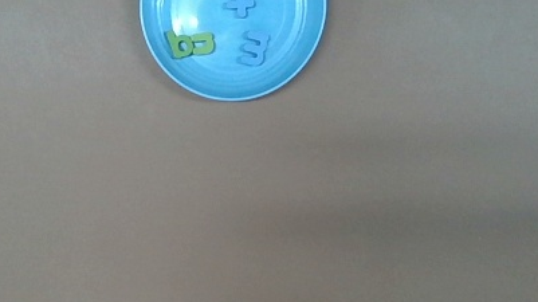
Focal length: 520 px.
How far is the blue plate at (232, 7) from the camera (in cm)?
55.7
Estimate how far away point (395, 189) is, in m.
0.608
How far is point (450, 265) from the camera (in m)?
0.621
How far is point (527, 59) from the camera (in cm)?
57.8
